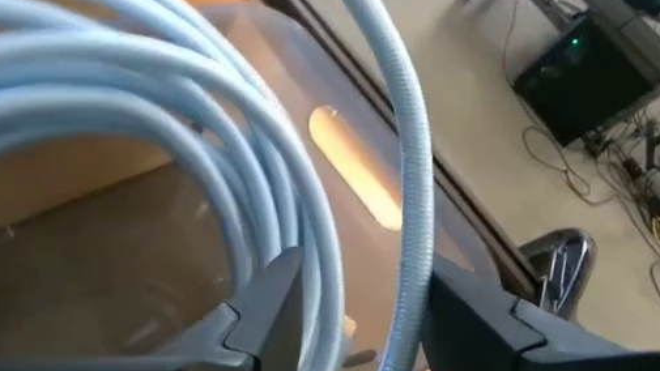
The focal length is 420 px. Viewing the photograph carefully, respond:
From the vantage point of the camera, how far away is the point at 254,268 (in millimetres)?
134

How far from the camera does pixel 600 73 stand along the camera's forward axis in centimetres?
241.4

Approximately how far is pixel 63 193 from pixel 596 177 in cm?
301.5

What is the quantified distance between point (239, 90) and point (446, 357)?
85 mm

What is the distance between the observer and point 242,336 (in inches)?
2.41

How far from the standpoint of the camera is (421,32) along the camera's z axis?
2.462 m

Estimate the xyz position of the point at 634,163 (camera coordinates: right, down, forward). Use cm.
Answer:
(206.0, -14.4, 287.0)

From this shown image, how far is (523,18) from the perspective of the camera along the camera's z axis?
10.756 feet

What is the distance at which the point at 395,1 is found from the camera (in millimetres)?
2485

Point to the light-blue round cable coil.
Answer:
(171, 135)

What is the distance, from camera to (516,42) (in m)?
3.027

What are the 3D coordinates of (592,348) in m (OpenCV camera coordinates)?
(0.038, 0.024, 0.060)

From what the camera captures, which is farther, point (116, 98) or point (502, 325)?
point (116, 98)

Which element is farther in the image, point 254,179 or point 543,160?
point 543,160

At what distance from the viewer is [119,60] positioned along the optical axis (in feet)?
0.347

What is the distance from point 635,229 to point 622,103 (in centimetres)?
75.8

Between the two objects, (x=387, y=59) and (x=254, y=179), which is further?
(x=254, y=179)

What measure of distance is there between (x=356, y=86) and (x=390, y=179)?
2.70 inches
